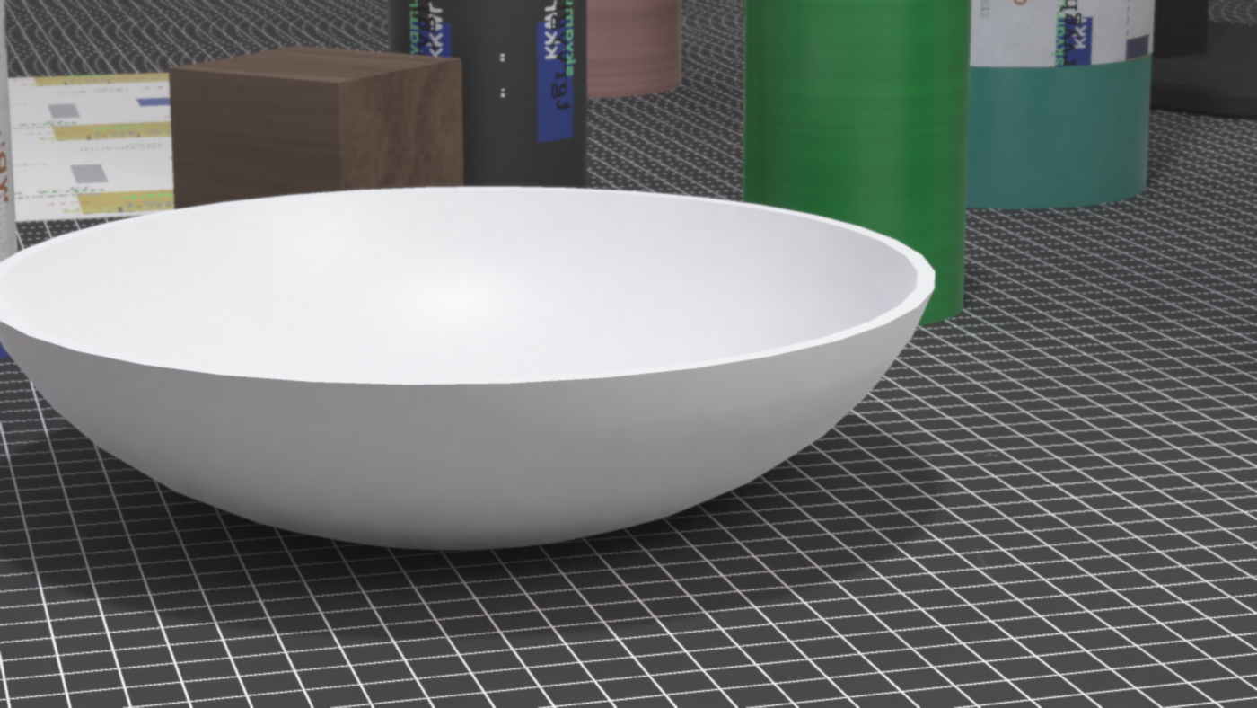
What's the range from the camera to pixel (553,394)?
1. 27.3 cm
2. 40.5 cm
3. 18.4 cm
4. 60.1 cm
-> 2
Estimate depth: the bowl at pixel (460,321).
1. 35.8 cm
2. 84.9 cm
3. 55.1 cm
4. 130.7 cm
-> 3
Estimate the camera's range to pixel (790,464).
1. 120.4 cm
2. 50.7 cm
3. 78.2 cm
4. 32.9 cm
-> 2
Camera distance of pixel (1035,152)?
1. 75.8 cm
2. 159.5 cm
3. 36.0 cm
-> 1
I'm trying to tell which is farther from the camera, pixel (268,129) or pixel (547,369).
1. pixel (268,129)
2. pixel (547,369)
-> 1
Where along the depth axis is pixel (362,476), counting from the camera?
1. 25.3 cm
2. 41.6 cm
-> 2
